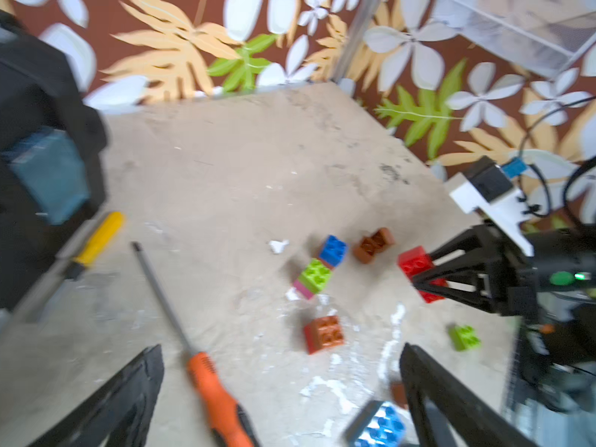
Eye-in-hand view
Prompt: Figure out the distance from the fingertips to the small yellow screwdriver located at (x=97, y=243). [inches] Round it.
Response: Roughly 11 inches.

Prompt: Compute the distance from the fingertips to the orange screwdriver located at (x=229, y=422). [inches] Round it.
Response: Roughly 7 inches.

